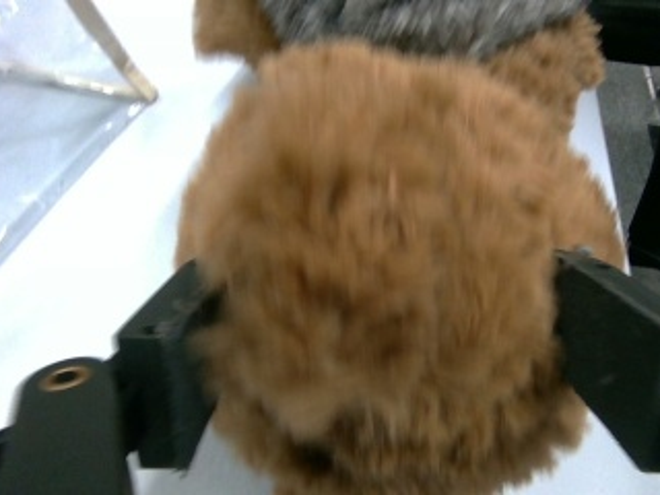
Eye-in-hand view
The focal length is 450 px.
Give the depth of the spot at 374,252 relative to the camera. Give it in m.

0.075 m

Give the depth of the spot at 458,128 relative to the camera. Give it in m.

0.087 m

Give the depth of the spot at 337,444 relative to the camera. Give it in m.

0.081 m

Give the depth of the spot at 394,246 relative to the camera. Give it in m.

0.076 m

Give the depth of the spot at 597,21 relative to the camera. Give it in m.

0.328 m

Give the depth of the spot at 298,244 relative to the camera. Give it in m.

0.077 m

